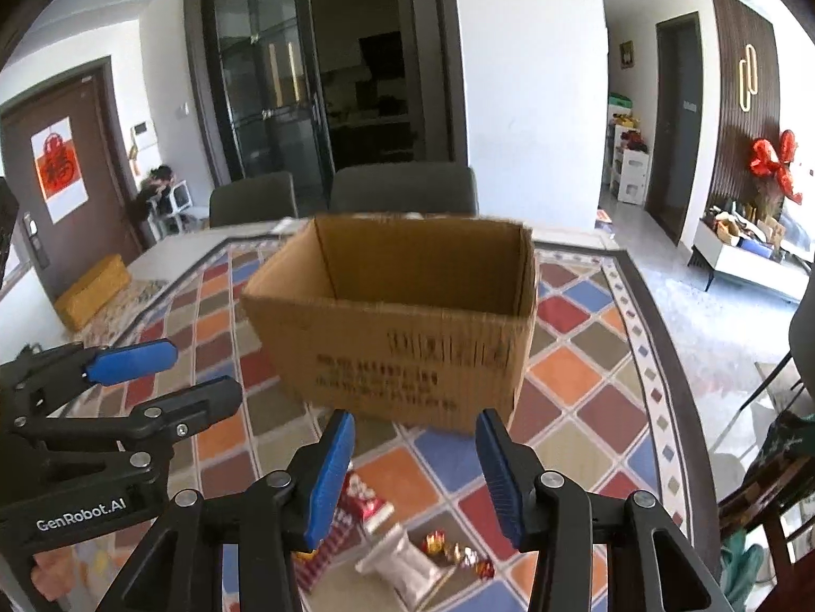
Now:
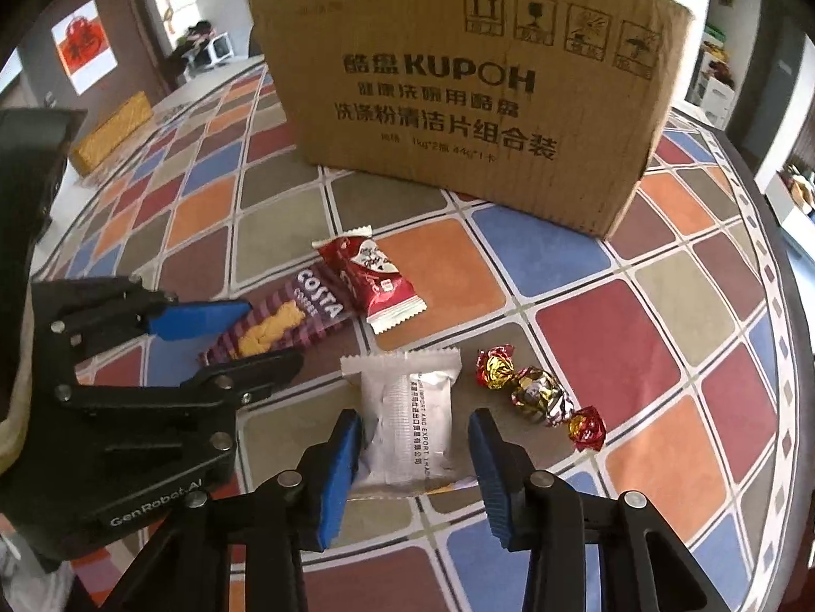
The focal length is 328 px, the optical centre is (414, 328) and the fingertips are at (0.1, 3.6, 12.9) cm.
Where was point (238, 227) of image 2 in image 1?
[257, 453]
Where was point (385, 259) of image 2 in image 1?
[366, 488]
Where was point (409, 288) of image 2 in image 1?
[383, 502]
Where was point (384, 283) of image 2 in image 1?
[368, 503]
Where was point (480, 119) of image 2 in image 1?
[408, 394]
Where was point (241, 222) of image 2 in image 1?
[258, 449]
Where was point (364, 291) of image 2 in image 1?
[358, 510]
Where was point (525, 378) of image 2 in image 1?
[446, 548]
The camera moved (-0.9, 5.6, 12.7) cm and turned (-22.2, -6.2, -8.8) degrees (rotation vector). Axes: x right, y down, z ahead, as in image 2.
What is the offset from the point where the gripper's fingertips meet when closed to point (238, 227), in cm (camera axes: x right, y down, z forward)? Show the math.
In image 1: (257, 453)
Lens distortion: too large to triangulate
Depth: about 20.5 cm
Right of the camera: about -12.8 cm
Down from the camera: about -7.4 cm
Offset = (right, down, depth) - fingertips = (-12.8, -7.4, 20.5) - (0.1, 3.6, 12.9) = (-12.9, -11.0, 7.6) cm
Between the fingers? no
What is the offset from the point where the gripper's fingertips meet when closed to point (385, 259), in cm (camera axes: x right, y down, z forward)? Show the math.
In image 1: (366, 488)
Lens distortion: too large to triangulate
Depth: about 15.3 cm
Right of the camera = (x - centre x) * depth / focal length = (385 - 414) * 15.3 / 328 = -1.4 cm
Down from the camera = (y - centre y) * depth / focal length = (259 - 328) * 15.3 / 328 = -3.2 cm
Offset = (right, down, depth) - fingertips = (-1.4, -3.2, 15.3) - (0.1, 3.6, 12.9) = (-1.5, -6.8, 2.4) cm
Between the fingers? no
